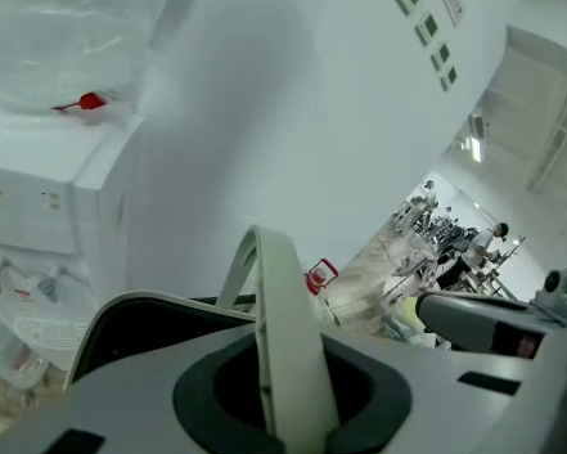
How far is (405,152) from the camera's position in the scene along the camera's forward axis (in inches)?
27.26

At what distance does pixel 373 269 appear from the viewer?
217.1cm

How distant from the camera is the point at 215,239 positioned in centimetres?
61.0

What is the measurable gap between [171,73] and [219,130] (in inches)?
5.95

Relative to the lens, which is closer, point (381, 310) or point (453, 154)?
point (381, 310)

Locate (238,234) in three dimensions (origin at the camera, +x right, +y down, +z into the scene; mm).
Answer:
(-150, 25, 637)

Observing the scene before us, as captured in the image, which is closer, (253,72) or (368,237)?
(253,72)

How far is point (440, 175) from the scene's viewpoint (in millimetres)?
4132

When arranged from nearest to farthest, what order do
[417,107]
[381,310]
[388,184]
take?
[417,107] < [388,184] < [381,310]

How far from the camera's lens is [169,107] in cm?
31.7

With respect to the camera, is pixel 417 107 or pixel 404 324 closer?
pixel 417 107

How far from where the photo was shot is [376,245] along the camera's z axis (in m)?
2.841

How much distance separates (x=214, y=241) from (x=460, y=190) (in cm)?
561.0

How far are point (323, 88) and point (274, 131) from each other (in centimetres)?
16.3

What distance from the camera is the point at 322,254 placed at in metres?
0.974

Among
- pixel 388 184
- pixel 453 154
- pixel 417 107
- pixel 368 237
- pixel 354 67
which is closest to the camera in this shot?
pixel 354 67

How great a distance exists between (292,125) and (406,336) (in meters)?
1.718

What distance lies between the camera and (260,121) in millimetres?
418

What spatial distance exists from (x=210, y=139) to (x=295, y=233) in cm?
47.2

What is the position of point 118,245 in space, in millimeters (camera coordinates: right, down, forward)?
(-336, 35, 327)

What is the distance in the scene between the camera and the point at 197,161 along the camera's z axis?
1.380ft

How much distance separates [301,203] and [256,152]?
0.835 ft

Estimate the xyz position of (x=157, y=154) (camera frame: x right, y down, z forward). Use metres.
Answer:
(-0.275, -0.159, 0.369)
